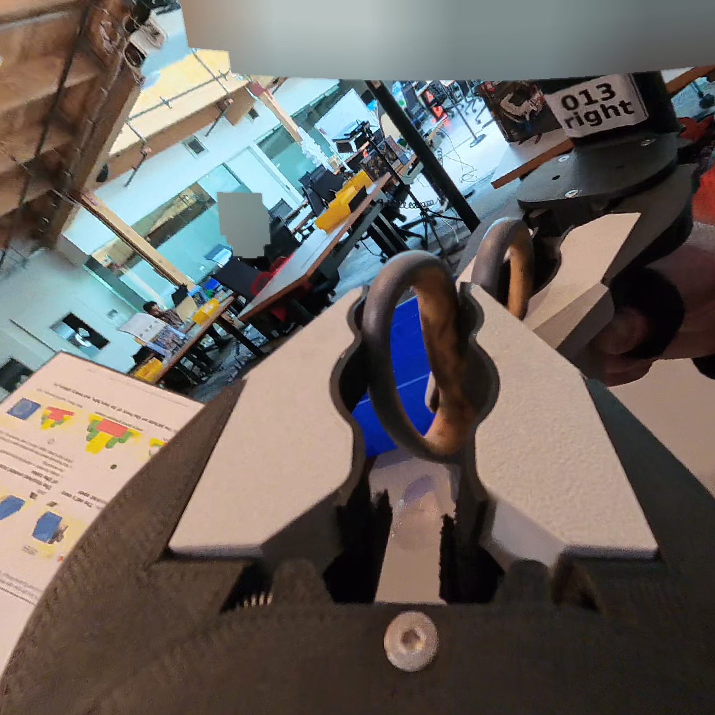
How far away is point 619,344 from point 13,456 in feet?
2.068

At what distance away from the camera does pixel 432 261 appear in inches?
4.54

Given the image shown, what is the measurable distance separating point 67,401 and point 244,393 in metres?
0.604

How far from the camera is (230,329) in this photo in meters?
4.933

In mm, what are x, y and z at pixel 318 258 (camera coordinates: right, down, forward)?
(-190, -545, 2398)

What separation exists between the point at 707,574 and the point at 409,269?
0.275 feet

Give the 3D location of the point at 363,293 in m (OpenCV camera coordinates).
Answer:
(0.002, -0.019, 0.123)

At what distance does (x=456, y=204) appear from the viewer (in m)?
1.484

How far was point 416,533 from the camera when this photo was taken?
482mm

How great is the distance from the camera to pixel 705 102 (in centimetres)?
206.3

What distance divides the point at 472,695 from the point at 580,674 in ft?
0.038

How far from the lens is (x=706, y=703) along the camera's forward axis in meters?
0.042

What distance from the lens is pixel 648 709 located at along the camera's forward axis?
42 mm

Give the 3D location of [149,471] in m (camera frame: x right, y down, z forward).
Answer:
(-0.034, 0.018, 0.080)

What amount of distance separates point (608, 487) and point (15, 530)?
596mm

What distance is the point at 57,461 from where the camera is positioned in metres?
0.551

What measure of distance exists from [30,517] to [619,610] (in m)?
0.598

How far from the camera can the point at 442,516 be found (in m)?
0.472
